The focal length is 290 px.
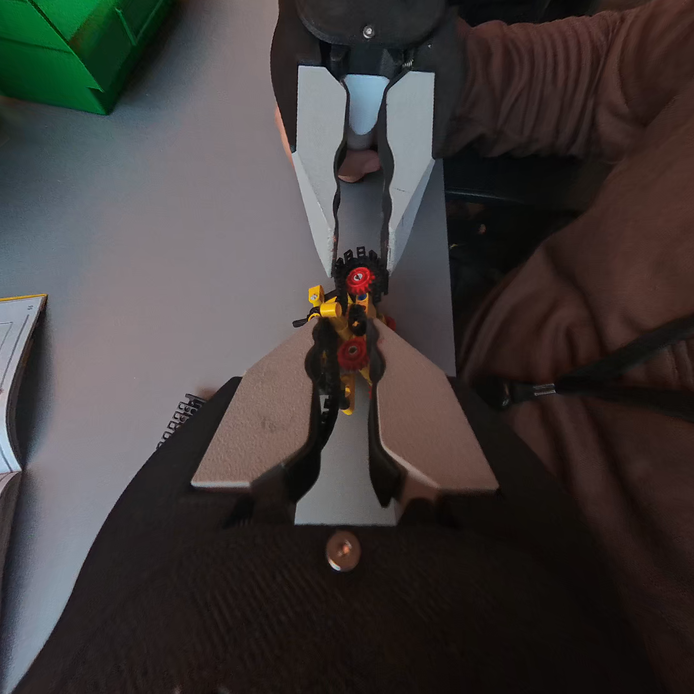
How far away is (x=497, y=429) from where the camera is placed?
7.7cm

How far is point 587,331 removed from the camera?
21.9cm

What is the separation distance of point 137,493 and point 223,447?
0.060 ft

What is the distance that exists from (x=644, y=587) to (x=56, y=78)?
53.5 centimetres

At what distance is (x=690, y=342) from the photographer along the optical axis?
0.159m

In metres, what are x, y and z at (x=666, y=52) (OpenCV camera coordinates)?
(0.249, -0.229, 0.227)

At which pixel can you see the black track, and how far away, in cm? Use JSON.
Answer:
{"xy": [381, 276], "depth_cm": 16.1}

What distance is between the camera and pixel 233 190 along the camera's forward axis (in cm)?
24.7

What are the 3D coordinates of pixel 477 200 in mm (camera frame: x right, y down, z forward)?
(150, -168, 334)

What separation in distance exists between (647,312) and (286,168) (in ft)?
0.944

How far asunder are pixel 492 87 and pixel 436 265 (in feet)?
0.572

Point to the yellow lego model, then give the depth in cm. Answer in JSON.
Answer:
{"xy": [347, 330], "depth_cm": 14.9}

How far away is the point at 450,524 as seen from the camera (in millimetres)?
60

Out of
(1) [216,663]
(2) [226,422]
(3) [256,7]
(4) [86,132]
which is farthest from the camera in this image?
(3) [256,7]

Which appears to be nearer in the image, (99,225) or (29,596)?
(29,596)

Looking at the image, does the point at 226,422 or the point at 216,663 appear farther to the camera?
the point at 226,422

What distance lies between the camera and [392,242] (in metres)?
0.157

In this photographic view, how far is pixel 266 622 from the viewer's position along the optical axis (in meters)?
0.042

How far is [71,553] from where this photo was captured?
0.543 ft
